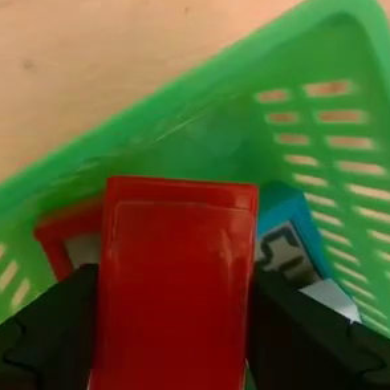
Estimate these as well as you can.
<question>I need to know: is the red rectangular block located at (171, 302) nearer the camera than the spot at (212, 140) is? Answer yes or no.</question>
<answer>yes</answer>
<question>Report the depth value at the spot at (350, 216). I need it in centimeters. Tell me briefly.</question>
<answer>The spot at (350, 216) sits 12.5 centimeters from the camera.</answer>
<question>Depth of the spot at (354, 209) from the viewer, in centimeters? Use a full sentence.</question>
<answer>From where the picture was taken, the spot at (354, 209) is about 12.2 centimeters away.</answer>
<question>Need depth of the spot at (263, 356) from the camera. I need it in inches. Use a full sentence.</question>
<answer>Along the camera's viewing axis, the spot at (263, 356) is 3.5 inches out.</answer>
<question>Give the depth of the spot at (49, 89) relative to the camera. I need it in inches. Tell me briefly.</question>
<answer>The depth of the spot at (49, 89) is 5.1 inches.</answer>
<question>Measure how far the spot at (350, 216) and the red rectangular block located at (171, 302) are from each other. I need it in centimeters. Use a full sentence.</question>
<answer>The 3D distance between the spot at (350, 216) and the red rectangular block located at (171, 302) comes to 6.2 centimeters.</answer>
